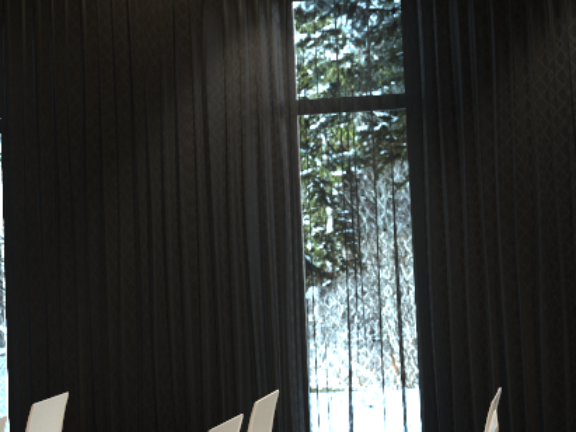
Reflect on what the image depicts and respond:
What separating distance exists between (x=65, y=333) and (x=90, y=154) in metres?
1.16

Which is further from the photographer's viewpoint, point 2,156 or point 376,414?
point 2,156

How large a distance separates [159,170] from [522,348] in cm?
254

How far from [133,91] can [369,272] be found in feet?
6.21

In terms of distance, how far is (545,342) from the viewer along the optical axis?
737 centimetres

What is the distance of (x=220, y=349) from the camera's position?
7.81 meters

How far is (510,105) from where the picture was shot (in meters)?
7.55

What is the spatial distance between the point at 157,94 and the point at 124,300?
1.34 metres

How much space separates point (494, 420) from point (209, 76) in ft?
12.8

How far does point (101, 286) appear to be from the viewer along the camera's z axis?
26.0 ft

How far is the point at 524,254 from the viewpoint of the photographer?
740 cm

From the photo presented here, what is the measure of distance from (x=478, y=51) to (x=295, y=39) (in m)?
1.15

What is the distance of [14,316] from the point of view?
26.4 ft

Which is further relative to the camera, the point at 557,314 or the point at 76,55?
the point at 76,55

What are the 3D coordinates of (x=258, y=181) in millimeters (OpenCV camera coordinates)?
(-187, -220, 7882)

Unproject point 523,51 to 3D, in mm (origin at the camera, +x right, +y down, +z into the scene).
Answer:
(1428, -1000, 7528)

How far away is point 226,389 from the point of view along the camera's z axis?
7.86 meters

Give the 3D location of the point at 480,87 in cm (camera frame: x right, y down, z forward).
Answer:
(116, -77, 748)

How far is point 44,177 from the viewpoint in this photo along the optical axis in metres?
8.04

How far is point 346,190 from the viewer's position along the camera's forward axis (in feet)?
25.0
